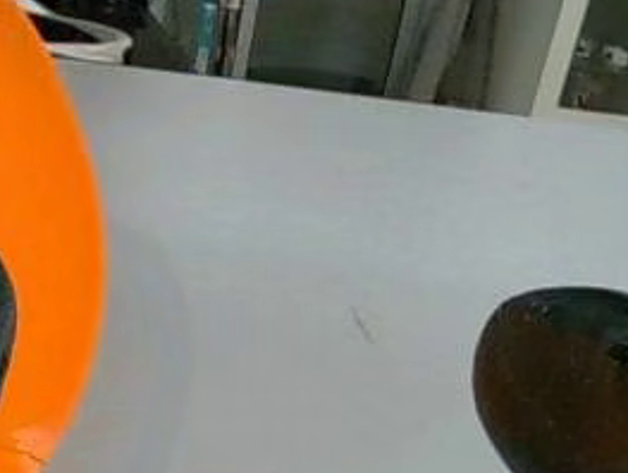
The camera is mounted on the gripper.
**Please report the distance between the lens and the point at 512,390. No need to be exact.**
10cm

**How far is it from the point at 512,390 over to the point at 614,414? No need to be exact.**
2cm

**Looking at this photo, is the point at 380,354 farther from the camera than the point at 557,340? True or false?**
true

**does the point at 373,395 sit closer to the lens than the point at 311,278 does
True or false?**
true

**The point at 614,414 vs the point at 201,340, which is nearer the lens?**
the point at 614,414

